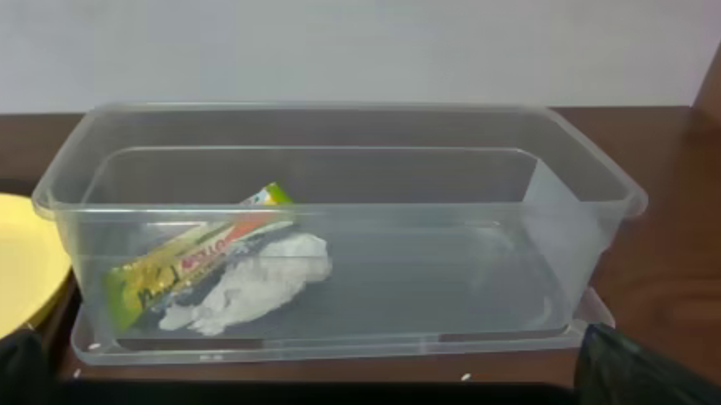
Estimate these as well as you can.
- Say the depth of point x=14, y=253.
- 35.4cm
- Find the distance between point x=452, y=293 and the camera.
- 31.7cm
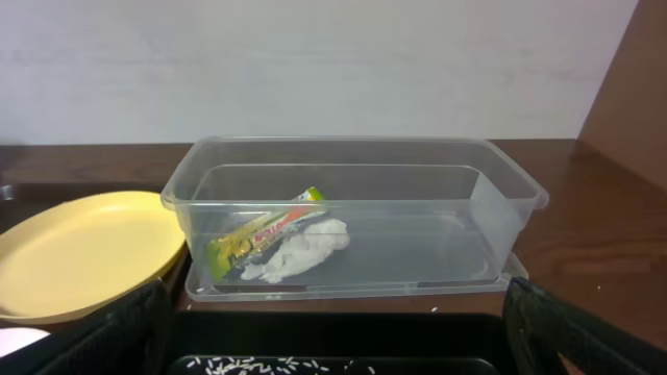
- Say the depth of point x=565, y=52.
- 57.8cm
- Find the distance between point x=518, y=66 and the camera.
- 58.2cm
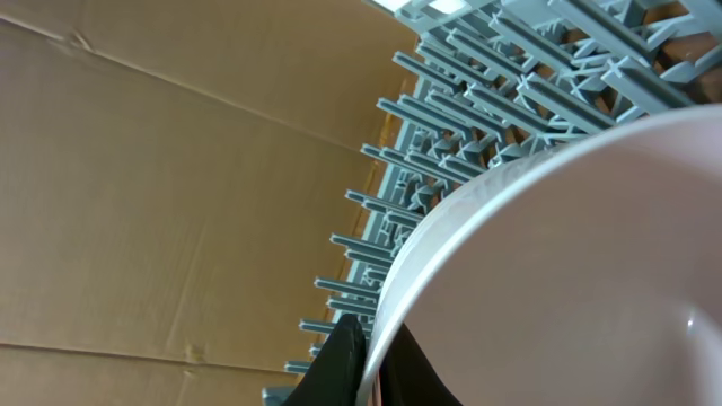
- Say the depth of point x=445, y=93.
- 41.3cm
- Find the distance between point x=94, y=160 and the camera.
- 45.0cm
